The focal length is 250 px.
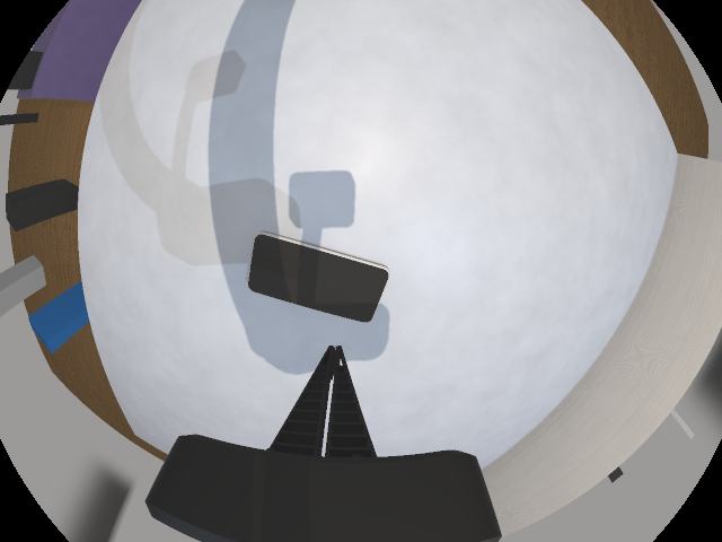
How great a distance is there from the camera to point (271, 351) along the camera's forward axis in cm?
29.5

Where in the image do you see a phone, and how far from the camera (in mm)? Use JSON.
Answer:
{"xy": [316, 277], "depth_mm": 249}

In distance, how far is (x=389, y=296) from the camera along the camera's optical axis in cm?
26.9

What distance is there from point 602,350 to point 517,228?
44.7 cm

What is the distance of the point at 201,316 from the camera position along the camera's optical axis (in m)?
0.274

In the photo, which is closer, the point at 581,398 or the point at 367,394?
the point at 367,394

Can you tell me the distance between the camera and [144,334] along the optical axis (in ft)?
0.940

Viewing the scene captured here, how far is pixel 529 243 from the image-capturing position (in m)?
0.251

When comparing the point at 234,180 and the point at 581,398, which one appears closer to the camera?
the point at 234,180

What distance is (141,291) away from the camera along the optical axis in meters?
0.258

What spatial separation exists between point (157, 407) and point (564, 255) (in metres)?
0.815

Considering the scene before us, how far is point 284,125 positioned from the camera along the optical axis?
0.655ft

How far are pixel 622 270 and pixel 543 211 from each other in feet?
0.899

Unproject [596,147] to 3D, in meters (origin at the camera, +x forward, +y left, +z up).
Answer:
(0.200, -0.326, 0.171)

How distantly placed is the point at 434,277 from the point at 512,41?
1.005 feet

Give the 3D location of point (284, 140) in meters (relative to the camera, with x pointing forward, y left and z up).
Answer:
(0.205, 0.072, 0.124)

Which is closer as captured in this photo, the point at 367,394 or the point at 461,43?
the point at 461,43

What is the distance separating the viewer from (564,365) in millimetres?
345
